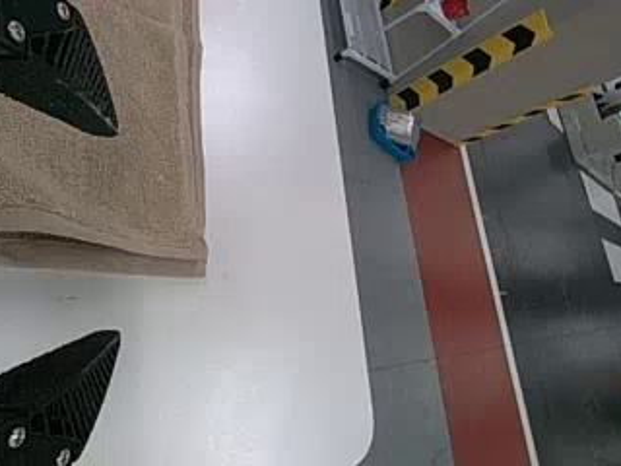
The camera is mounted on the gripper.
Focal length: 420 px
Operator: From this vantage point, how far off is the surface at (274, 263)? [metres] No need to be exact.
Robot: Approx. 0.36 m
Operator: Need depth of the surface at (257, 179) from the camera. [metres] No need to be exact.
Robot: Approx. 0.38 m
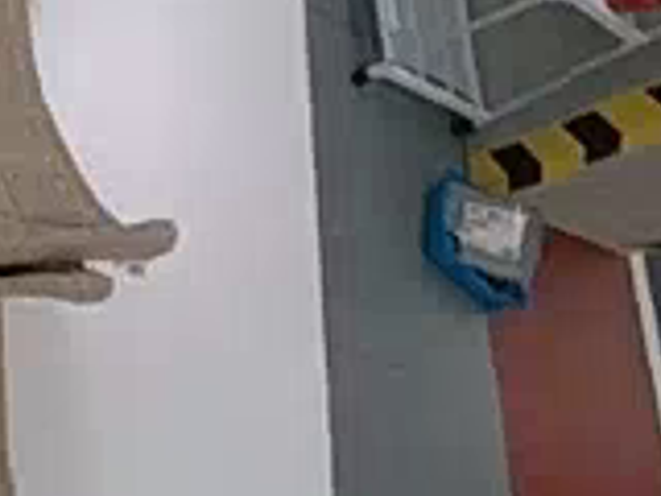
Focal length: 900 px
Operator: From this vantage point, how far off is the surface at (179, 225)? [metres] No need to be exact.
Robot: Approx. 0.41 m
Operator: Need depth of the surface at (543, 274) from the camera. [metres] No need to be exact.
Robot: Approx. 2.52 m
